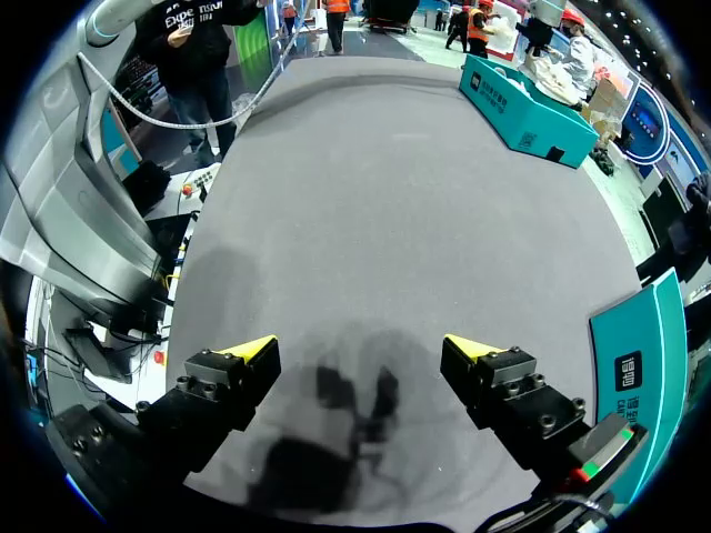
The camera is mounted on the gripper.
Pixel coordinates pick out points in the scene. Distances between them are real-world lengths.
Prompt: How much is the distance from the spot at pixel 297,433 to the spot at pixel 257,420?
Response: 4.4 cm

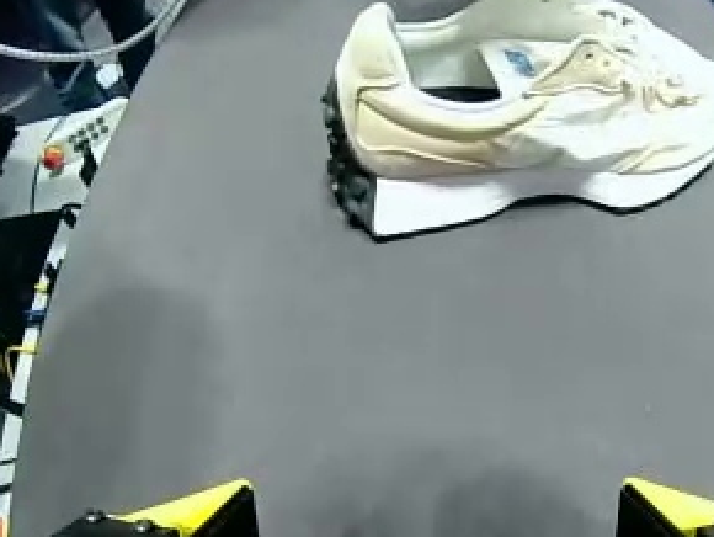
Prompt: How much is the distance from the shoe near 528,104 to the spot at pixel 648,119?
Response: 9.1 cm

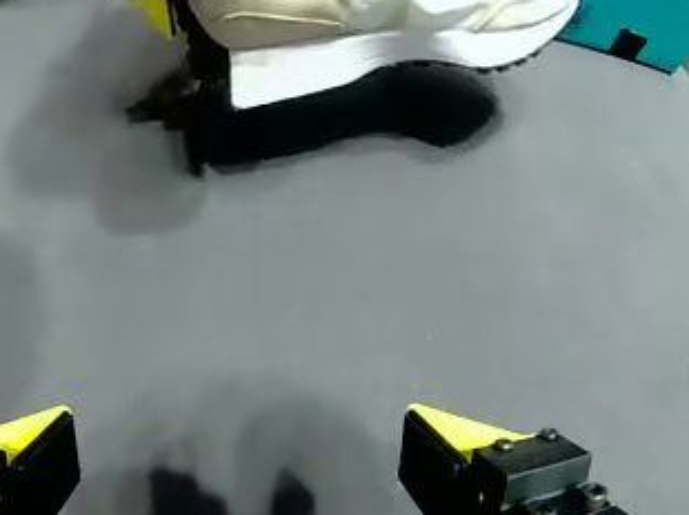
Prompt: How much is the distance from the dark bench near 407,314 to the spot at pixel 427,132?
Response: 15.2 cm

